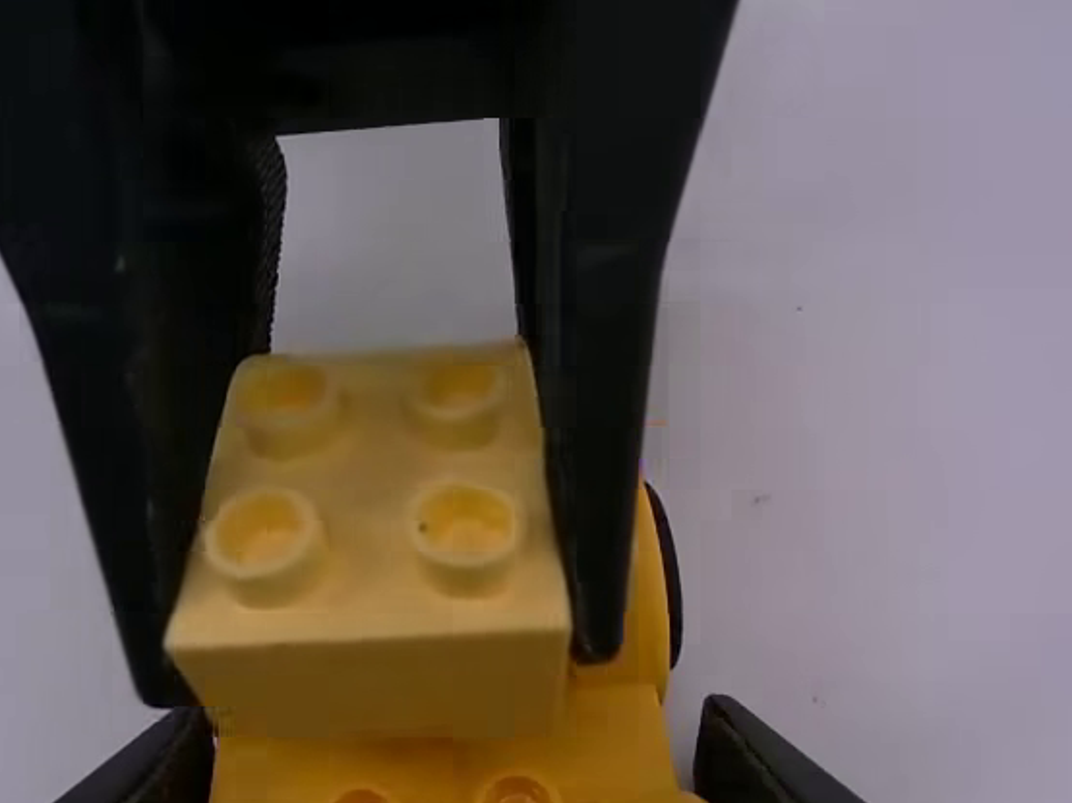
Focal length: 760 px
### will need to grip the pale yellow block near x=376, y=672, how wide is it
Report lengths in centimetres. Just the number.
3.2

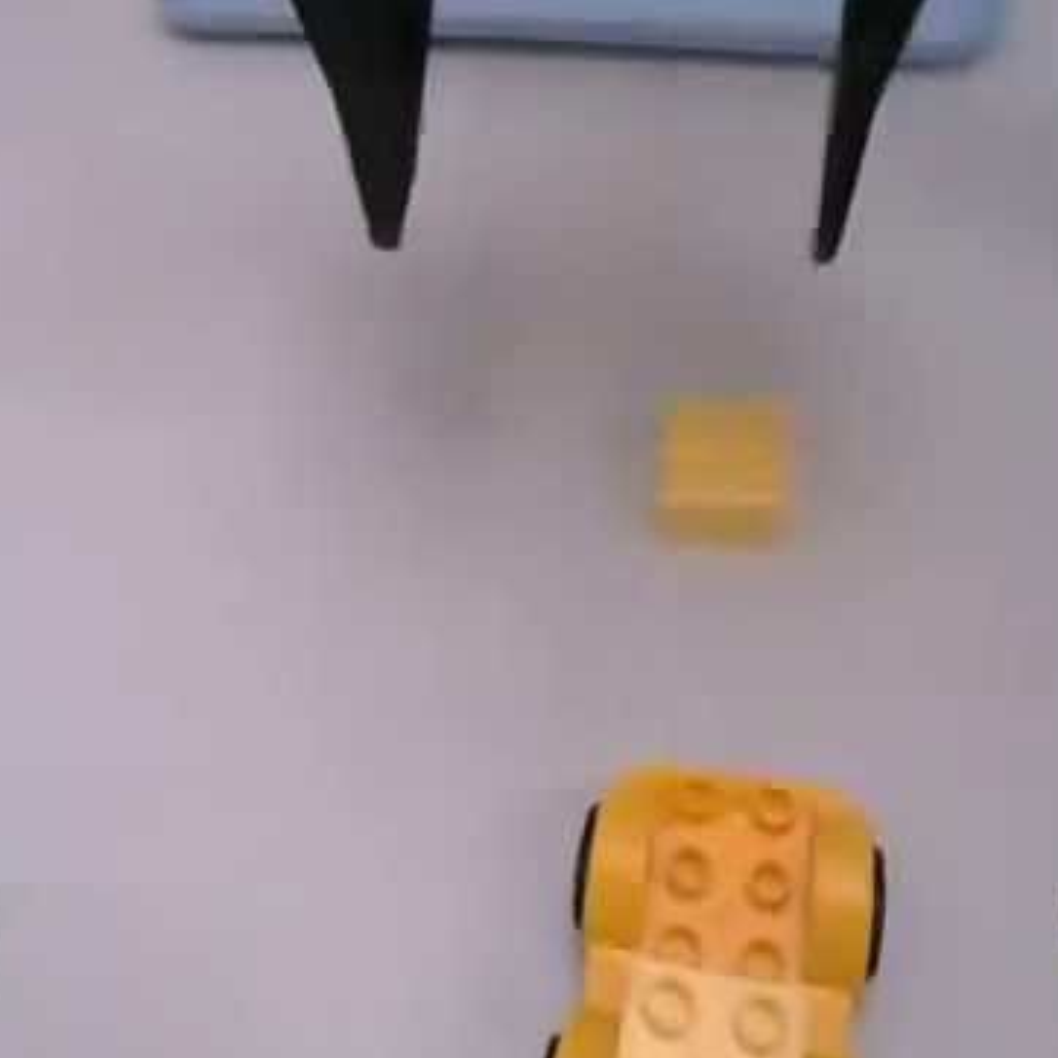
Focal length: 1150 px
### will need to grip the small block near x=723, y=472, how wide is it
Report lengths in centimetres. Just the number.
3.6

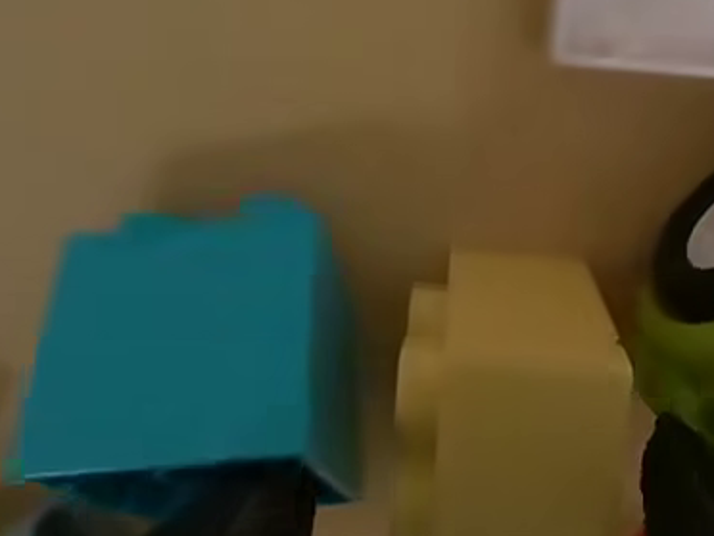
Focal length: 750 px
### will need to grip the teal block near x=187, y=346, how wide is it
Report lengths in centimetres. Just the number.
3.8

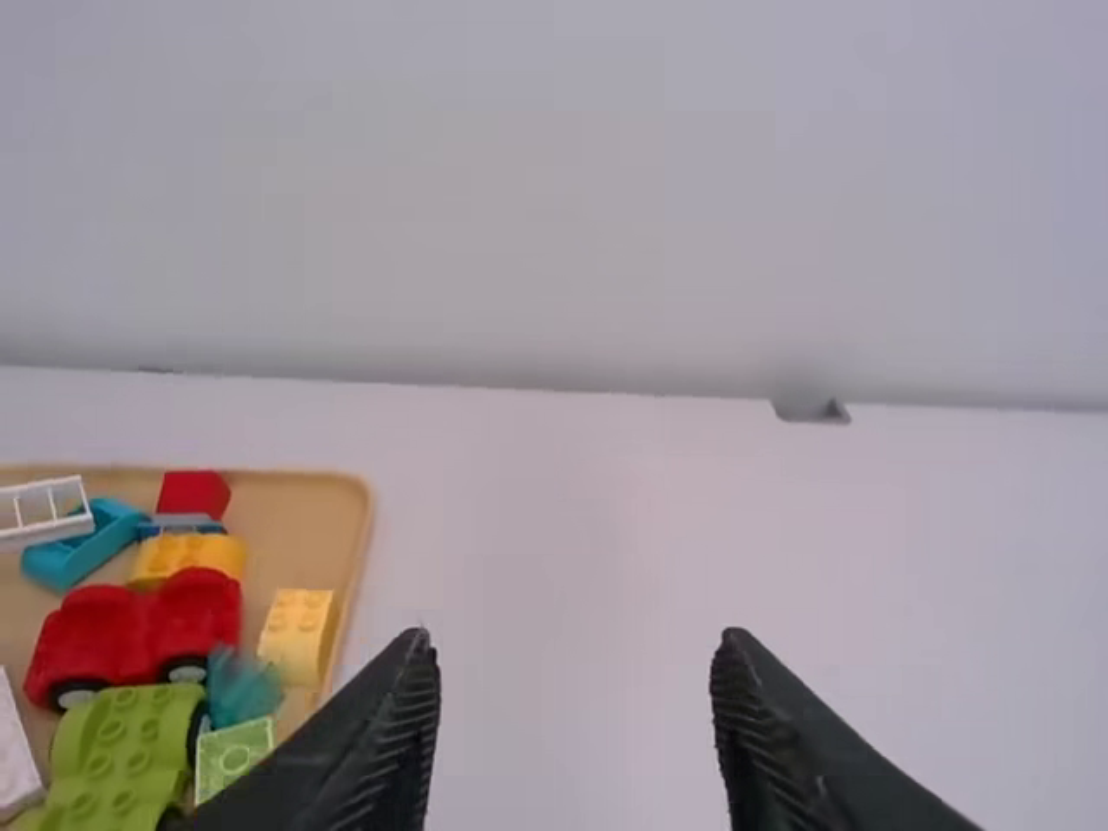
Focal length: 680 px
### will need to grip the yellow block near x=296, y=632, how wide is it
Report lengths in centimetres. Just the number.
3.6

